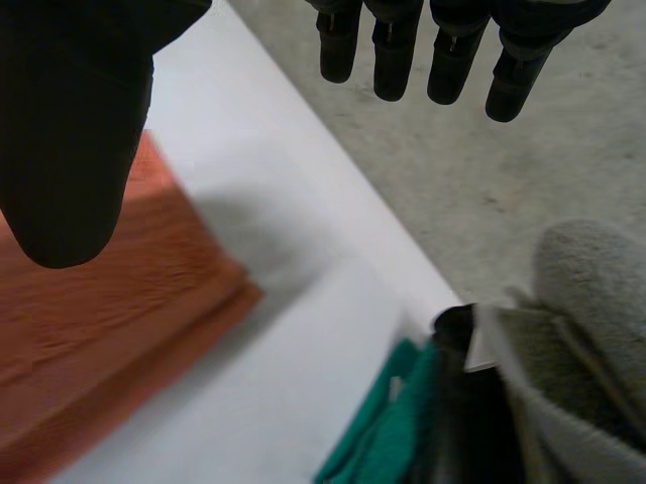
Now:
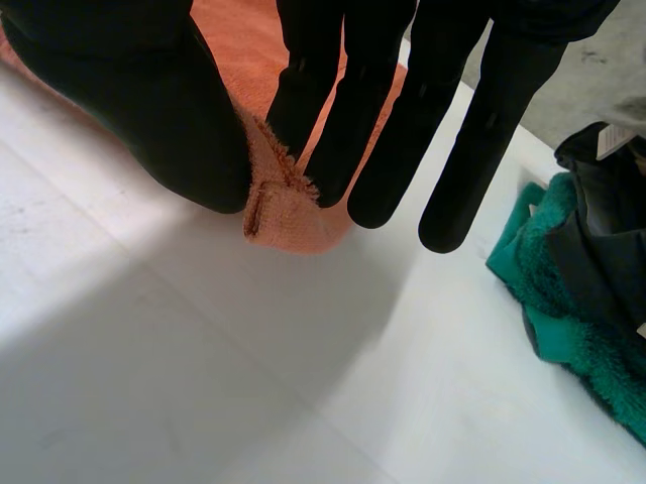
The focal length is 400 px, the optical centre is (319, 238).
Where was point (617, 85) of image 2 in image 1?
[508, 235]
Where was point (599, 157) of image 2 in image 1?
[466, 369]
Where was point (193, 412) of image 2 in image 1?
out of view
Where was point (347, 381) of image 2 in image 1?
out of view
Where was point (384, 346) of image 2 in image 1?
out of view
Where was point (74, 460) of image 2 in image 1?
out of view
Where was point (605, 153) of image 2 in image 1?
[475, 367]
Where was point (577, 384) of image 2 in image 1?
out of view
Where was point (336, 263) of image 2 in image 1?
out of view
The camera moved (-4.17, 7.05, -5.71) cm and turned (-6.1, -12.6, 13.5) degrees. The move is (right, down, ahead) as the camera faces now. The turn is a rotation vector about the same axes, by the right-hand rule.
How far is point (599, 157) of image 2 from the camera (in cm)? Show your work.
In image 1: (466, 369)
Lens distortion: small
With the camera's turn undone = (466, 369) rotated by (6.1, 12.6, -13.5) degrees = (596, 284)
Shift in y = 284 - 157 = 127 px
Pixels from centre = 284 - 238 = 46 px
Depth = (focal length · move down - pixels from centre · move ahead) / shift = (400 · 7.05 - 46 · (-5.71)) / 127 = (2820 - (-262.66)) / 127 = 3082.66 / 127 = 24.3 cm
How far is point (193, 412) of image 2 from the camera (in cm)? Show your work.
In image 1: out of view, so can't triangulate
Depth by eye ≈ 11.4 cm
